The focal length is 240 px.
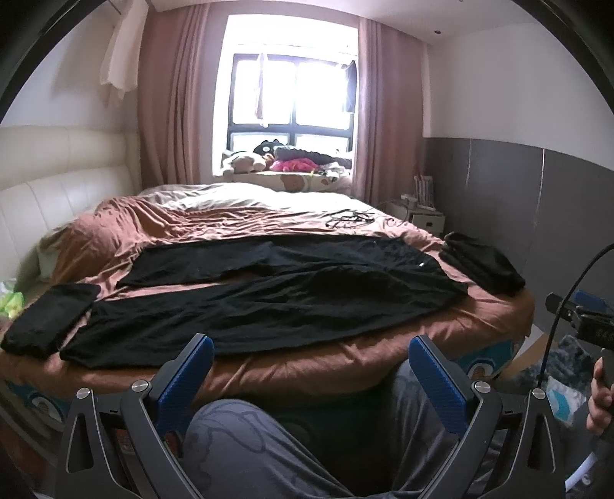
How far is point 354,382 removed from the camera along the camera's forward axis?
282 mm

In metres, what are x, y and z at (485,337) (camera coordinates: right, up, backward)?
(0.313, -0.130, -0.315)

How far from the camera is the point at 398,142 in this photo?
1.756 meters

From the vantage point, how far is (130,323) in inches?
14.12

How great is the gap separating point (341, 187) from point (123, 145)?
6.093 feet

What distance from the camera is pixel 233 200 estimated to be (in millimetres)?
1231

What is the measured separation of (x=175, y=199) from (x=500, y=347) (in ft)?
5.281

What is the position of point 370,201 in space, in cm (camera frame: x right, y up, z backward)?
(53.1, 54.9, -193.5)

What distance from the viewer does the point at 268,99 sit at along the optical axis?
2.135m

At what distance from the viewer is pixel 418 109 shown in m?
1.653

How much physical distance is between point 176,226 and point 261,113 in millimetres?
2004

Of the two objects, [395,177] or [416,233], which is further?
[395,177]

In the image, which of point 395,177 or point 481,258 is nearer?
point 481,258

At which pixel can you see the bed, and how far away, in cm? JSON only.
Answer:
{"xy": [345, 369], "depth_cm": 28.1}

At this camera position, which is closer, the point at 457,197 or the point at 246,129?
the point at 457,197

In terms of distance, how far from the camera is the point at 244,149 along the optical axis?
2.378 metres

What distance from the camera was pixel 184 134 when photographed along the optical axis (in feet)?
4.644

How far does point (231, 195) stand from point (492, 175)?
1.784m
